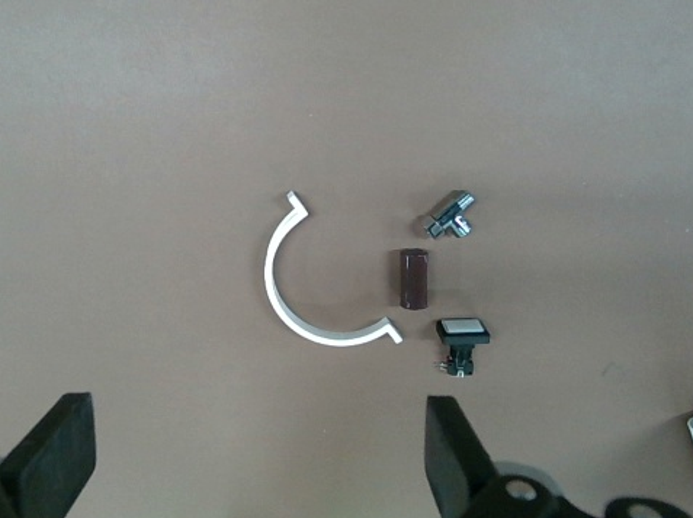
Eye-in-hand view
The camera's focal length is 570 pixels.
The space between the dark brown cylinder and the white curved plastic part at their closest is 2 centimetres.
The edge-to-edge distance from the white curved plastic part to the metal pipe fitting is 9 centimetres.
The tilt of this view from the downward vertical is 16°.
